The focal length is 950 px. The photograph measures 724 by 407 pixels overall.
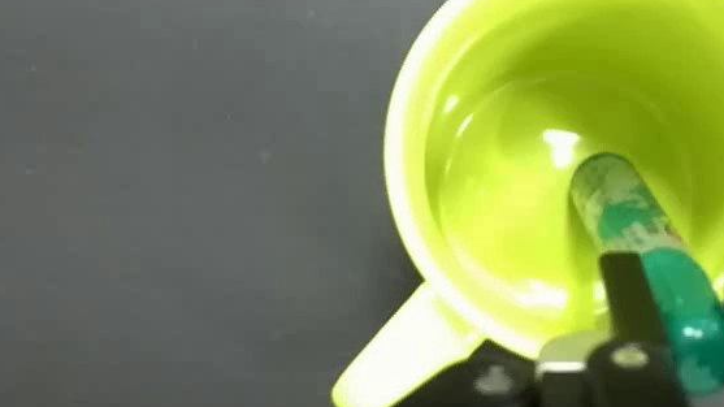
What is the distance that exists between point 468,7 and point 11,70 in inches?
6.57

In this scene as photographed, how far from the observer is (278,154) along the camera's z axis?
0.289 m

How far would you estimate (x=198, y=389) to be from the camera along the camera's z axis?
286 mm

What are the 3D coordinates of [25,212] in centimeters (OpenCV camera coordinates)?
(-9.6, 0.3, 29.7)

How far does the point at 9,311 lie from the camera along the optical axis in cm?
29.5

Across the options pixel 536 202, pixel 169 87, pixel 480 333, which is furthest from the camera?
pixel 169 87

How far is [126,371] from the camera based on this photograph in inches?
11.39

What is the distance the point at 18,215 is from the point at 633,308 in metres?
0.209

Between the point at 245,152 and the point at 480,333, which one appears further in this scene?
the point at 245,152

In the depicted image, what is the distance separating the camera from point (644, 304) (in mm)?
142

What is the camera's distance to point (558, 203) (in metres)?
0.273

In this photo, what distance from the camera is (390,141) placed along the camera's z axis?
18.6 cm

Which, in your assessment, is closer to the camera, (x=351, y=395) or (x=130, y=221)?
(x=351, y=395)

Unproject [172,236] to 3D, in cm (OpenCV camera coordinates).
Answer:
(-5.4, 1.0, 29.1)

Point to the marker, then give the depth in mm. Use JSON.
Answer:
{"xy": [618, 207], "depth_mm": 211}

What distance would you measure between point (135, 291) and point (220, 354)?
0.030 meters

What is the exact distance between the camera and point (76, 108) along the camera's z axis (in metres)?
0.297

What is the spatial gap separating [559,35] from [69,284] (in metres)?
0.159
